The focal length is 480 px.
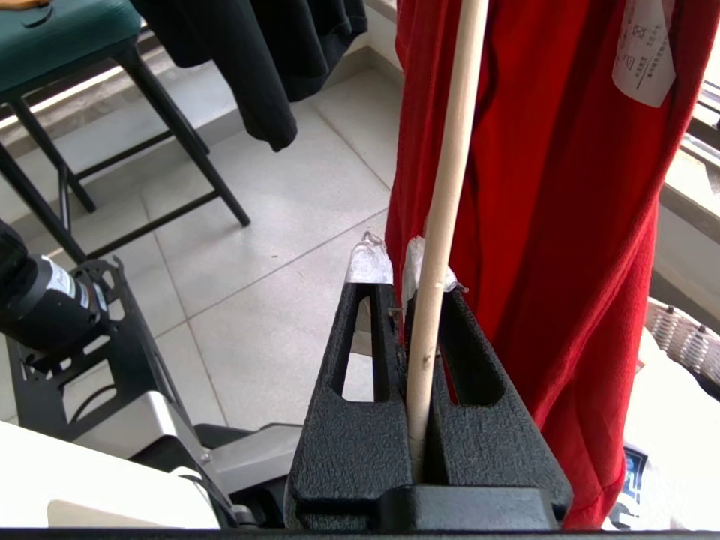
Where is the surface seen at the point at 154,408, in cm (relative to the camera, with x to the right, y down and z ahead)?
(-19.9, 13.4, 46.4)

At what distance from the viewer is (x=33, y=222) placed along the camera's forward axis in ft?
4.787

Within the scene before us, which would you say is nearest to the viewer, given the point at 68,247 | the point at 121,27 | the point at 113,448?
the point at 113,448

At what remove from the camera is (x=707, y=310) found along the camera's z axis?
0.861m

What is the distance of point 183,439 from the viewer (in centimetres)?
45.6

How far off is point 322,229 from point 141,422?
0.860 m

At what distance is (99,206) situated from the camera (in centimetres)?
151.0

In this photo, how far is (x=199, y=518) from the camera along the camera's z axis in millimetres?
390

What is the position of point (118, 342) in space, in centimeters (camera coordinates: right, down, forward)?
(-26.7, 7.9, 52.8)

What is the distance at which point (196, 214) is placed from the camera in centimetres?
140.8

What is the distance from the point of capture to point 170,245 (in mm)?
1352

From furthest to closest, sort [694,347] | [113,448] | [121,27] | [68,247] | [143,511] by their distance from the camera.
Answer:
[68,247] → [121,27] → [694,347] → [113,448] → [143,511]

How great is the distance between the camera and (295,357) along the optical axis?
1.062 m

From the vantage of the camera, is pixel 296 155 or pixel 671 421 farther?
pixel 296 155

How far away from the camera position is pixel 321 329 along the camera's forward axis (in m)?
1.097

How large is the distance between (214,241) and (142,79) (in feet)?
1.533

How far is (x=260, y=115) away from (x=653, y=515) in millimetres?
598

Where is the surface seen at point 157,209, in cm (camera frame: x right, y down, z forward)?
(-61.5, -18.4, 145.7)

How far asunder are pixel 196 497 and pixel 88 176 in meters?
1.315

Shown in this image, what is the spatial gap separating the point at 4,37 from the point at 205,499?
2.843 feet

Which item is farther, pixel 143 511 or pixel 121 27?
pixel 121 27

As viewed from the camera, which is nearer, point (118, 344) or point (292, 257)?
point (118, 344)

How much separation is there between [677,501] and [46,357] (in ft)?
2.177
